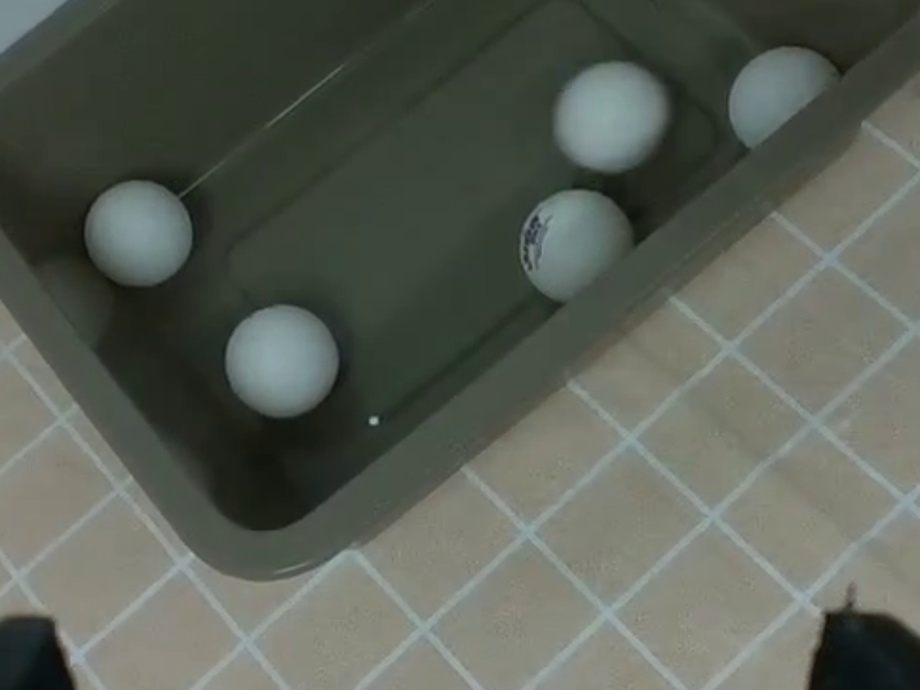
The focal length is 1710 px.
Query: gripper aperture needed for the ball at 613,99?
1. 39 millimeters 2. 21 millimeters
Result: 1
